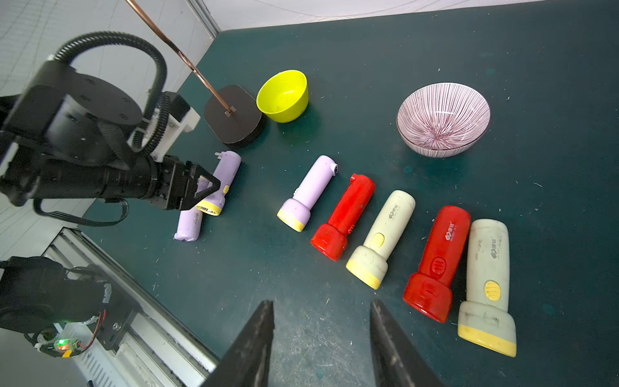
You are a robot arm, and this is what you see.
With the gripper as reference, the purple flashlight at x=293, y=214 sits to the left.
The end effector points straight at the striped ceramic bowl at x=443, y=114 after shifting nineteen centimetres right and three centimetres up.
The estimated depth of the red flashlight at x=329, y=241 from the camera is twenty-nine centimetres.
Relative to my fingers, the red flashlight at x=329, y=241 is on my right.
The remaining forward travel before the fingers are even with the striped ceramic bowl is twenty-nine centimetres.
